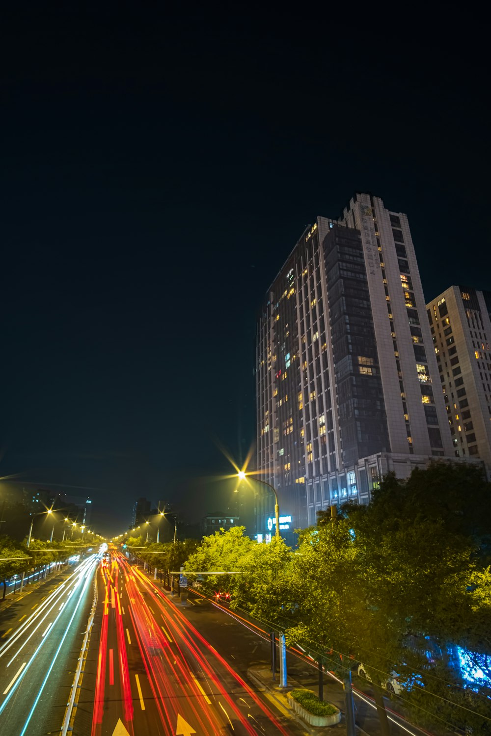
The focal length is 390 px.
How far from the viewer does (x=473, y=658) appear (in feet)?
47.1

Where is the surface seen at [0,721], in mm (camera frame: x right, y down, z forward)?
(-12993, 18780, 20500)

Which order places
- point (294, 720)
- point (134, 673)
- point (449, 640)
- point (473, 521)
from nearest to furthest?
point (449, 640)
point (294, 720)
point (134, 673)
point (473, 521)

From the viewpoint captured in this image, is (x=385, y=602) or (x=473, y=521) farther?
(x=473, y=521)

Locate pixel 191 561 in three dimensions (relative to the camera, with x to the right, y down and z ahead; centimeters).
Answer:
(-696, 2508, 5000)

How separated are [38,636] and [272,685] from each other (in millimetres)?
25810

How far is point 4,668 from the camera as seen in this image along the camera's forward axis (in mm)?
28906

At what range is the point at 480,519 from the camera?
1409 inches

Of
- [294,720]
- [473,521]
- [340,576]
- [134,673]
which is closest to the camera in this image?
[340,576]

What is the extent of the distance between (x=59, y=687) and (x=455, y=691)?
957 inches

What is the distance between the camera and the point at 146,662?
98.5 feet

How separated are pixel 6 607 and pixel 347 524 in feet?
188

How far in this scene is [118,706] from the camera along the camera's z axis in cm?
2214

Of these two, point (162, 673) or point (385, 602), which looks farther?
point (162, 673)

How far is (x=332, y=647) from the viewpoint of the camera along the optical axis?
17516 millimetres

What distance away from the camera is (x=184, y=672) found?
28.0m

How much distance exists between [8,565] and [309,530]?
48.0 meters

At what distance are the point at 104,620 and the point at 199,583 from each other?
20.1 m

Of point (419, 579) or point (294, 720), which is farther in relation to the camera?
point (294, 720)

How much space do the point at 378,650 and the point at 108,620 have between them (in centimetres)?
4046

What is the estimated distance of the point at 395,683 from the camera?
23047mm

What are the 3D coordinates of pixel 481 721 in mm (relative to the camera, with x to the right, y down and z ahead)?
(7882, 11778, 12875)

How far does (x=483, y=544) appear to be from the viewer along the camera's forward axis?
3450 centimetres
